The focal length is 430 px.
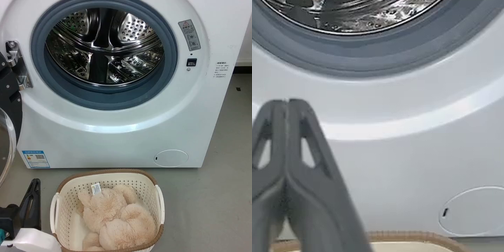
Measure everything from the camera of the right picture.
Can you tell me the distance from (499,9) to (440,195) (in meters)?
0.270

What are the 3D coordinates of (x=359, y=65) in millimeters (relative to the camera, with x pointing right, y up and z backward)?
(-23, 70, -493)

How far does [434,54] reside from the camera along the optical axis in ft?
1.629

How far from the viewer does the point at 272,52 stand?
0.461 meters

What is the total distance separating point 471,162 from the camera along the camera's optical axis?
59.3cm

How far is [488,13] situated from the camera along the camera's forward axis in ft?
1.563

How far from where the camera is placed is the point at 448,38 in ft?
1.595

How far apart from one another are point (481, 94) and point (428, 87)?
0.208ft

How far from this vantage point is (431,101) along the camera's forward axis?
0.536m

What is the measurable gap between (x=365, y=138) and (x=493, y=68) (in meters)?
0.171

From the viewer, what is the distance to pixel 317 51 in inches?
18.75

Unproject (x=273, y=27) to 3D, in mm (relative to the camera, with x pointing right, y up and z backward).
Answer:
(-114, 107, -444)

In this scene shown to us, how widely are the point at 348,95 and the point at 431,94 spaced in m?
0.099

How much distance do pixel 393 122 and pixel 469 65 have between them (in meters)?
0.112

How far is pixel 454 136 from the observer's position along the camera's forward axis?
55.8 centimetres

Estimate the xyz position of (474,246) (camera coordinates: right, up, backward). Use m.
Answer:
(0.145, -0.188, -0.726)

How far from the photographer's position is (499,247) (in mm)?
734
